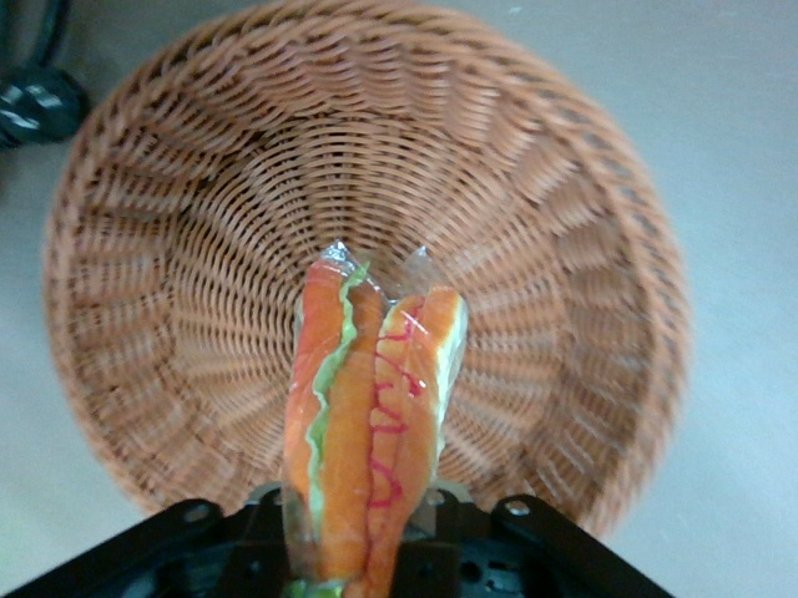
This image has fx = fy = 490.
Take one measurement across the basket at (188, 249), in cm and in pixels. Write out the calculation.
Actual size ≈ 27.4 cm
Opposite edges: (46, 243), (681, 277)
Size in the image = √((681 − 46)² + (277 − 243)²) = 636 px
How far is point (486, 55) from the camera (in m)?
0.174
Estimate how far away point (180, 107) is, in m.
0.202
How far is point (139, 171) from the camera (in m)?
0.221
